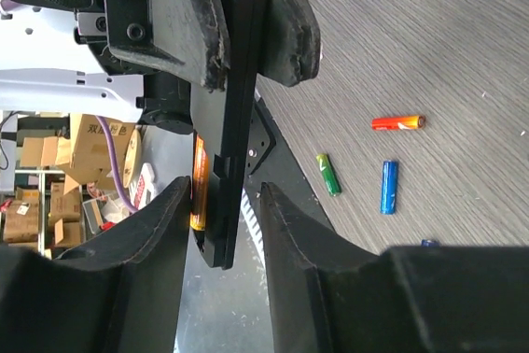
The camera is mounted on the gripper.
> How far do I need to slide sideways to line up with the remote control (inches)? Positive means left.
-0.2
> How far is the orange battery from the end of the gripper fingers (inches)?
0.8
